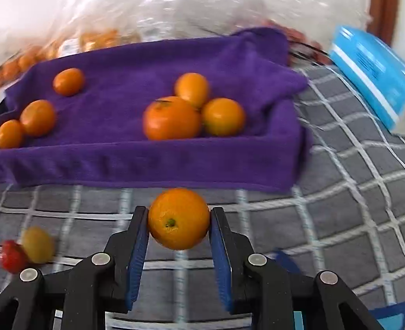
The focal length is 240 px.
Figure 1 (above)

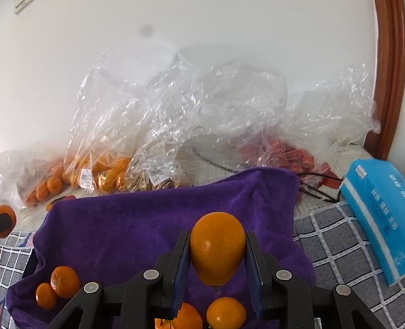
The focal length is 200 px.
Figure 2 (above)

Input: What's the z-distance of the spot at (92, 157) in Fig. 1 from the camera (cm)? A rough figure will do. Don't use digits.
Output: sixteen centimetres
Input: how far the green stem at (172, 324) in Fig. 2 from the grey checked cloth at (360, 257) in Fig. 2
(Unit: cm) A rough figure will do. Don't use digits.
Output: twenty centimetres
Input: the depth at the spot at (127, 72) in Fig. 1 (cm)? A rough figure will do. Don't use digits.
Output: thirty centimetres
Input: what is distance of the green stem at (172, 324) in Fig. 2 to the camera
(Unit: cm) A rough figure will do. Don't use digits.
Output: twelve centimetres
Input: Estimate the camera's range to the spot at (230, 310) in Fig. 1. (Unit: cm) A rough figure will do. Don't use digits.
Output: seven centimetres
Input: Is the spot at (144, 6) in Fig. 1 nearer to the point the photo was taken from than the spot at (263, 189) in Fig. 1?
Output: no
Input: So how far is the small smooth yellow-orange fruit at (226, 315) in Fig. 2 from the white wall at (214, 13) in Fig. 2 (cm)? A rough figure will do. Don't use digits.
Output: forty-two centimetres
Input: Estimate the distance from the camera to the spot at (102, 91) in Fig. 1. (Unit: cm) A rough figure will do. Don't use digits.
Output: twenty-seven centimetres
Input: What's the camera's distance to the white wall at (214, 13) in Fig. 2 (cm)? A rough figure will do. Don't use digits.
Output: twenty-eight centimetres
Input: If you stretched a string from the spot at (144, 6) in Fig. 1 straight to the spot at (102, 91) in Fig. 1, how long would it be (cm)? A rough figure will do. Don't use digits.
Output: sixteen centimetres
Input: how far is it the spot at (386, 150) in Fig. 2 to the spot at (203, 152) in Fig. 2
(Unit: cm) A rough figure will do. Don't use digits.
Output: forty-five centimetres
